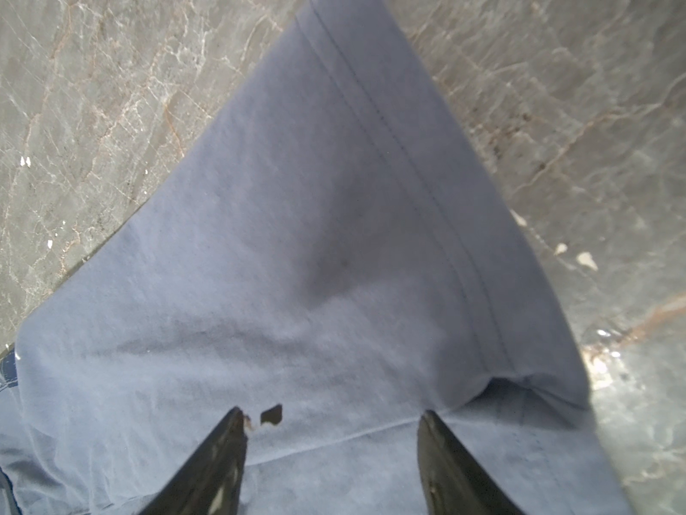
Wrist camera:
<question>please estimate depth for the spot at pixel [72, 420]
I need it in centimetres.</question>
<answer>22.1 centimetres or so.</answer>
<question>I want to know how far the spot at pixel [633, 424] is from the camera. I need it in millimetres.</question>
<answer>Somewhere near 95 millimetres.</answer>
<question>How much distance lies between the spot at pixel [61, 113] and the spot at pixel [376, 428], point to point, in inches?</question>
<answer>approx 9.4 inches</answer>
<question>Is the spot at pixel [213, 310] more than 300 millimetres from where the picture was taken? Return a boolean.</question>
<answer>False</answer>
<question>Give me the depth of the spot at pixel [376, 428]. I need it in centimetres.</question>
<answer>Around 12.5 centimetres.</answer>
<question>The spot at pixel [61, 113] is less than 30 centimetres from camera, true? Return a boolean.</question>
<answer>True</answer>
